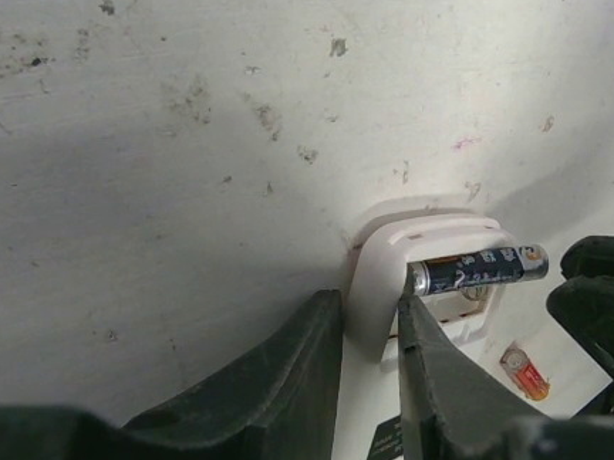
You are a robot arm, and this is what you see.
Query: Which half of the photo could you skip when looking for the battery @ (x=506, y=264), right or left?
Result: left
Query: If this photo were rotated 180 degrees, would the battery @ (x=506, y=264) end up right of centre?
Result: no
